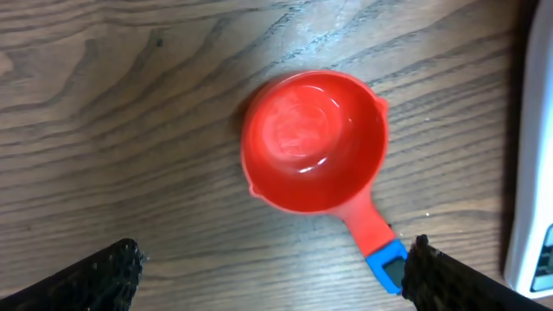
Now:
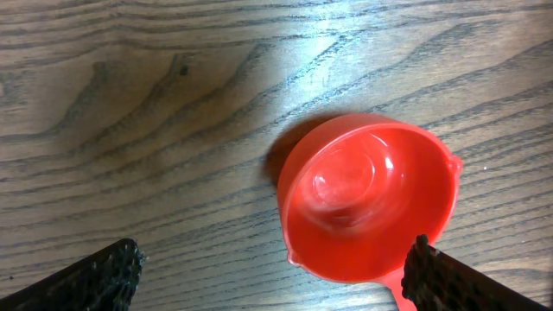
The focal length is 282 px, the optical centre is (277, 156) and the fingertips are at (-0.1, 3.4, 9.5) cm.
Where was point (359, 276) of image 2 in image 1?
[316, 208]
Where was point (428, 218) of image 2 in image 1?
[370, 157]
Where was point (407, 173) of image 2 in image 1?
[351, 118]
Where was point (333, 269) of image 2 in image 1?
[294, 203]
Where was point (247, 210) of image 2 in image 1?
[221, 163]
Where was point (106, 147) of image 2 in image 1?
[100, 111]
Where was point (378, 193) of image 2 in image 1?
[333, 142]
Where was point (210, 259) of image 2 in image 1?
[194, 208]
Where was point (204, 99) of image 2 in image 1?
[179, 67]
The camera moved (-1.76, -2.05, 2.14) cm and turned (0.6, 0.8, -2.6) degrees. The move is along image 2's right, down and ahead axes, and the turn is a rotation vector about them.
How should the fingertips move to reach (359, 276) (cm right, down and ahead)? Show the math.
In image 1: (316, 208)
Lens distortion: small
With the camera's turn undone = (316, 208) rotated by (-0.6, -0.8, 2.6) degrees = (310, 213)
Parallax in y = 213 − 276 = -63 px
Pixels from centre = 213 − 156 = 57 px
Depth = (focal length × move down − pixels from centre × move ahead) ÷ parallax = (282 × (-2.05) − 57 × 2.14) ÷ (-63) = (-578.1 − 121.98) ÷ (-63) = -700.08 ÷ (-63) = 11.1 cm
Right of the camera = (x − centre x) × depth ÷ focal length = (359 − 277) × 11.1 ÷ 282 = 3.2 cm
Down from the camera = (y − centre y) × depth ÷ focal length = (276 − 156) × 11.1 ÷ 282 = 4.7 cm
Offset = (right, down, depth) − fingertips = (3.2, 4.7, 11.1) − (-0.1, 3.4, 9.5) = (3.3, 1.3, 1.6) cm
If I closed now, would that point be between the fingertips? no
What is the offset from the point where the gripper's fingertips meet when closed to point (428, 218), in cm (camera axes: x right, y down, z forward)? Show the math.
In image 1: (370, 157)
Lens distortion: small
With the camera's turn undone = (370, 157) rotated by (-0.6, -0.8, 2.6) degrees = (365, 164)
Parallax in x = 365 − 428 = -63 px
Pixels from centre = 365 − 277 = 88 px
Depth = (focal length × move right − pixels from centre × move ahead) ÷ parallax = (282 × (-1.76) − 88 × 2.14) ÷ (-63) = (-496.32 − 188.32) ÷ (-63) = -684.64 ÷ (-63) = 10.9 cm
Right of the camera = (x − centre x) × depth ÷ focal length = (428 − 277) × 10.9 ÷ 282 = 5.8 cm
Down from the camera = (y − centre y) × depth ÷ focal length = (218 − 156) × 10.9 ÷ 282 = 2.4 cm
Offset = (right, down, depth) − fingertips = (5.8, 2.4, 10.9) − (-0.1, 3.4, 9.5) = (5.9, -1.0, 1.4) cm
If I closed now, would that point be between the fingertips? no
